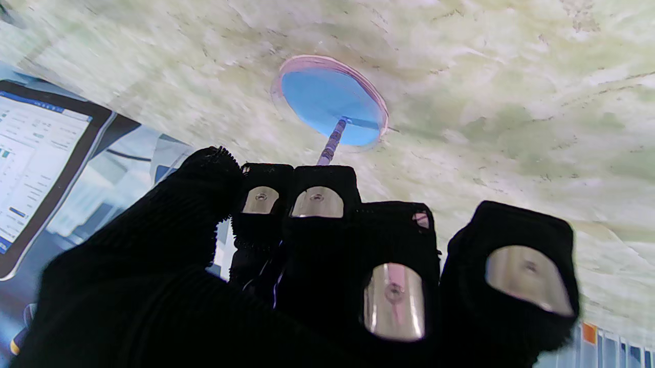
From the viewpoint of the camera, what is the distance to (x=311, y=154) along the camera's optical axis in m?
0.308

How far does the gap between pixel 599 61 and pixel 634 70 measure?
0.013m

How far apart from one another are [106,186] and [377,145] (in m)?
0.570

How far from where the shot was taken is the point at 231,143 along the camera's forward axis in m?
0.398

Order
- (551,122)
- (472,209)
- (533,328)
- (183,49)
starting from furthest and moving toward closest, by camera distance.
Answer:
(472,209)
(183,49)
(551,122)
(533,328)

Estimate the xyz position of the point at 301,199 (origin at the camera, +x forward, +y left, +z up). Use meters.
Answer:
(0.078, 0.007, -0.005)

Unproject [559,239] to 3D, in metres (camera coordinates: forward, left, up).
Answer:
(0.062, -0.052, -0.013)

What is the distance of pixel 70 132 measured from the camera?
0.609m

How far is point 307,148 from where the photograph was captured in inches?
11.74

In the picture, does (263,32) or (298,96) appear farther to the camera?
(298,96)

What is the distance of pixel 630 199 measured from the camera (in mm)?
163

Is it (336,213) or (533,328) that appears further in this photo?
(336,213)

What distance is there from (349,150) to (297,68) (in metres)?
0.097

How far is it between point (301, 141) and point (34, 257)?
56.1 cm

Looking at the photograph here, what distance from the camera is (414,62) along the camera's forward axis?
0.147 m

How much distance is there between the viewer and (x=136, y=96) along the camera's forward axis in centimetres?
39.8

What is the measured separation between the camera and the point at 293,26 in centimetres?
16.1

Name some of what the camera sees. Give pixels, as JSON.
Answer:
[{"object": "thin glass rod", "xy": [332, 145]}]
